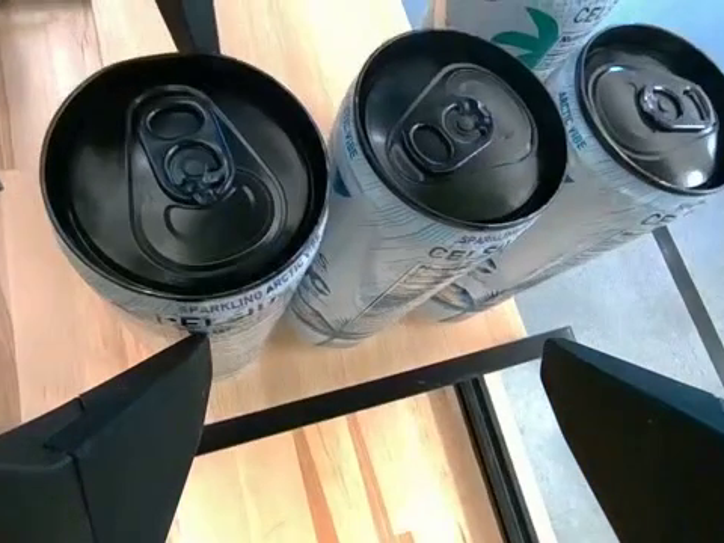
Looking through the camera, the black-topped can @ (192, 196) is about 9 centimetres away.
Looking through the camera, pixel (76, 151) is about 9 centimetres away.
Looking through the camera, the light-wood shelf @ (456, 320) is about 25 centimetres away.
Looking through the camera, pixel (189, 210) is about 9 centimetres away.
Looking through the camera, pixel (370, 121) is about 11 centimetres away.
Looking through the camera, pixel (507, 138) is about 12 centimetres away.
